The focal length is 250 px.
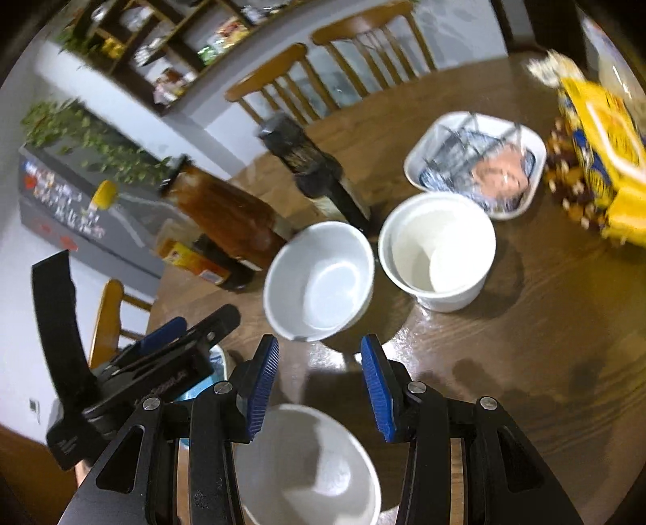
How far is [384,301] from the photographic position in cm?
22.6

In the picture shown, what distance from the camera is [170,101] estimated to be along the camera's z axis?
859mm

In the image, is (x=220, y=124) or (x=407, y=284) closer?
(x=407, y=284)

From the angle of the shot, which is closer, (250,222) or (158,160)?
(250,222)

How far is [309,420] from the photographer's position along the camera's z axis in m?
0.165

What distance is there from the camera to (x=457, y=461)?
130 mm

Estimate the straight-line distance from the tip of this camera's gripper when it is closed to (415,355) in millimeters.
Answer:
102

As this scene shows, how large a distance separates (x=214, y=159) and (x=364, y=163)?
1216 mm

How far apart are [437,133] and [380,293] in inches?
7.94

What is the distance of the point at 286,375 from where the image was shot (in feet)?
0.822

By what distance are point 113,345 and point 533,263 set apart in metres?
0.998

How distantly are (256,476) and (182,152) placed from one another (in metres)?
1.451

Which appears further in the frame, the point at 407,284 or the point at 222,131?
the point at 222,131

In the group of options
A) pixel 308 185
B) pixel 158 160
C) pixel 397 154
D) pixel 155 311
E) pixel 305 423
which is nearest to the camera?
pixel 305 423

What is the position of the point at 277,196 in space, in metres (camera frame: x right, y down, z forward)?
(-0.073, -0.136, 0.402)

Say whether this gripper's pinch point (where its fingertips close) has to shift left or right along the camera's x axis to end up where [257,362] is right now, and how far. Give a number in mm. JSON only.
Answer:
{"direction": "left", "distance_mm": 27}

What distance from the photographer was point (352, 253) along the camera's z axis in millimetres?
237

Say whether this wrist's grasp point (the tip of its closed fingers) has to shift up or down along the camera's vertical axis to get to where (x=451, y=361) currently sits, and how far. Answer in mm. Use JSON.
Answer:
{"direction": "down", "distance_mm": 31}

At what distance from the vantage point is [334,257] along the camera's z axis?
25.9 centimetres

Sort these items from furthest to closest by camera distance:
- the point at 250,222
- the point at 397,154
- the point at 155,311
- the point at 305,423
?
the point at 155,311
the point at 397,154
the point at 250,222
the point at 305,423

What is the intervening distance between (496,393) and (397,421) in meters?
0.136

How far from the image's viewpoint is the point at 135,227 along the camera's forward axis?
0.228 meters

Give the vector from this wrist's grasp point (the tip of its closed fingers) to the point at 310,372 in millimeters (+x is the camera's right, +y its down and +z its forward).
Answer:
(-11, 60, 108)

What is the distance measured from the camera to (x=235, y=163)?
1.353m

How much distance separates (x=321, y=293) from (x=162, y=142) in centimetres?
135.6

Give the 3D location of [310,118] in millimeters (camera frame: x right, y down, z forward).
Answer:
(-49, -729, 985)

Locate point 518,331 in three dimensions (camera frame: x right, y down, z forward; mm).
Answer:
(155, 43, 146)
